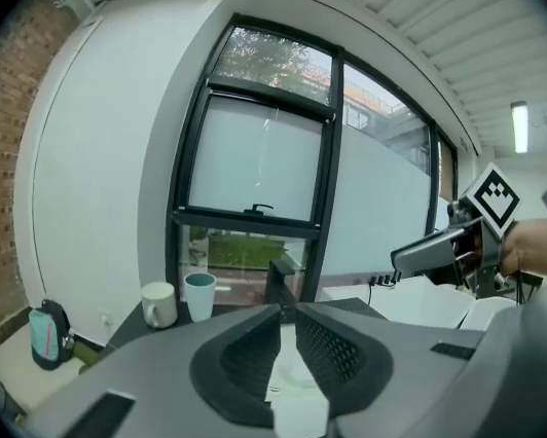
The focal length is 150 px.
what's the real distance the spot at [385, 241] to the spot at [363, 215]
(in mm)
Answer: 494 millimetres
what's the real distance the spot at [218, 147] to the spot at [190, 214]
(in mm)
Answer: 503 millimetres
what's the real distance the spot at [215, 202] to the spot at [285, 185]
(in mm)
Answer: 522 millimetres
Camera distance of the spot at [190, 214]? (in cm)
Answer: 94.1 centimetres
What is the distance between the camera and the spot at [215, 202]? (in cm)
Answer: 106.4 centimetres
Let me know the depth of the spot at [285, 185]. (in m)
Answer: 1.167 metres
